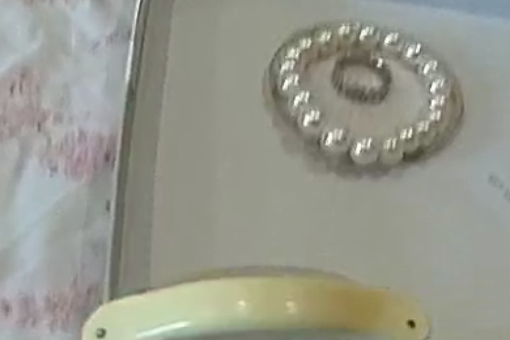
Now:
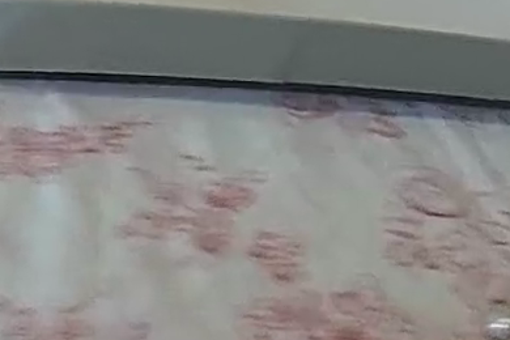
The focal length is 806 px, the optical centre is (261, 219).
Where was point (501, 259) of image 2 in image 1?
out of view
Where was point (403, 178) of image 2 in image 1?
out of view
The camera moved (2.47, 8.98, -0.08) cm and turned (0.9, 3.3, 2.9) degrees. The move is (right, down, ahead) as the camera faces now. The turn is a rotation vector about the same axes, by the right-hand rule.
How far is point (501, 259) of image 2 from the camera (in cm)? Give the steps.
In image 1: out of view, so can't triangulate
Depth by eye: about 19.4 cm
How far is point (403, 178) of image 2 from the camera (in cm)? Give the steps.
In image 1: out of view, so can't triangulate
Depth by eye: about 20.6 cm
